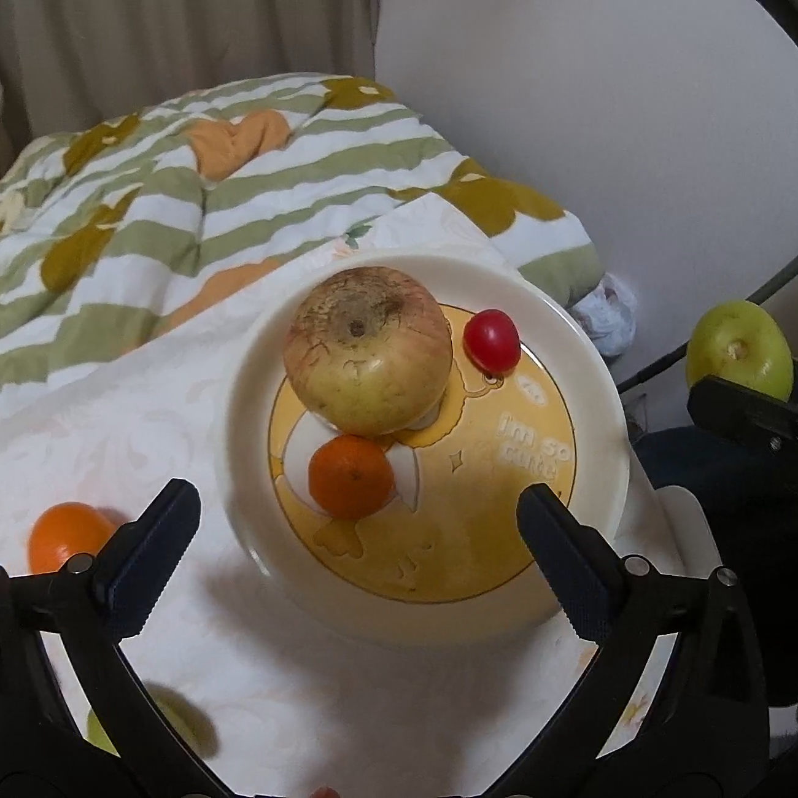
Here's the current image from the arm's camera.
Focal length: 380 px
<question>If you faced the camera, which of your ears, left or right, would be nearer to the cream plate at x=596, y=393?</question>
<answer>Left</answer>
<question>Compared with panning right, does panning the camera left carry more or less chance of the cream plate at x=596, y=393 blocking the middle of the view?</question>
<answer>Less</answer>
